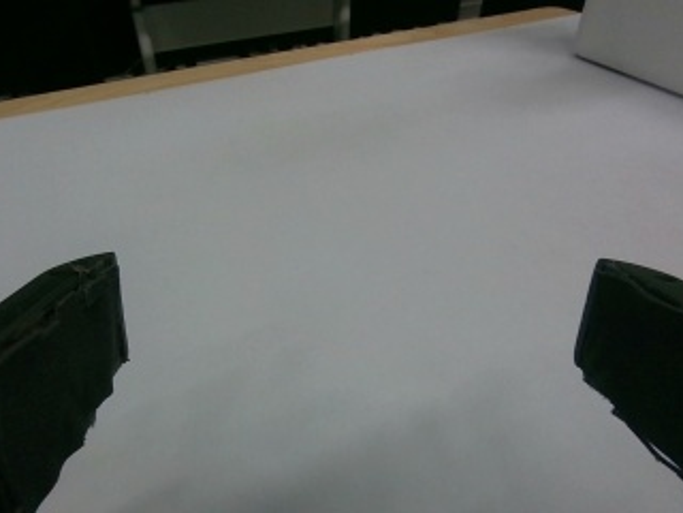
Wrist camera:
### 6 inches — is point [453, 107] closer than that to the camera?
no

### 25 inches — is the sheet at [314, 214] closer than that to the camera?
yes

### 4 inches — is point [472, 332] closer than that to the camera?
no

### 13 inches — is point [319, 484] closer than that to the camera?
yes

